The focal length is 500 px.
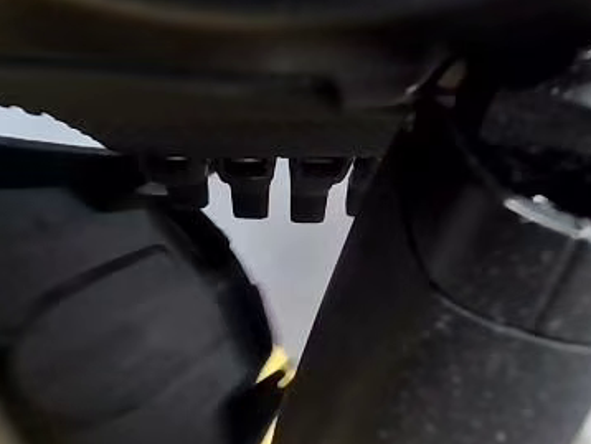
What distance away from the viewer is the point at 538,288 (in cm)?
5.6

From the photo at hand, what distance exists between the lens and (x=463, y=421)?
0.212ft

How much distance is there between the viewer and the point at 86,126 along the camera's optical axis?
7.6cm

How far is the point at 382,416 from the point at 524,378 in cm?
1.9

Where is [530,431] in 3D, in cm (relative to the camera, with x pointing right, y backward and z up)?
(3.0, -6.4, -2.7)

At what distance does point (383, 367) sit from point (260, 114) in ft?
0.128

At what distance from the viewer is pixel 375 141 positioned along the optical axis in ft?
0.272

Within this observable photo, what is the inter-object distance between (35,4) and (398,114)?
0.046 metres

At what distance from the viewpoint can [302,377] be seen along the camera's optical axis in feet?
0.268

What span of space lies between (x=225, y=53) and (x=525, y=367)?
0.167ft

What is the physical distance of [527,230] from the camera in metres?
0.055

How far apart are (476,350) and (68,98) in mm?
61

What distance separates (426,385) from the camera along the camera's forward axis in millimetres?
65

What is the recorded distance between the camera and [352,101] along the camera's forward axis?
0.218 feet

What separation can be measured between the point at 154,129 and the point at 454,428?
61mm

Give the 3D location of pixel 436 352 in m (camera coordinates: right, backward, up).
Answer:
(0.018, -0.063, -0.017)

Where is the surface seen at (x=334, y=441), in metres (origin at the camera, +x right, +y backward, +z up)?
(0.006, -0.074, -0.033)

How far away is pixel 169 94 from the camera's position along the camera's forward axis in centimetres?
6.5
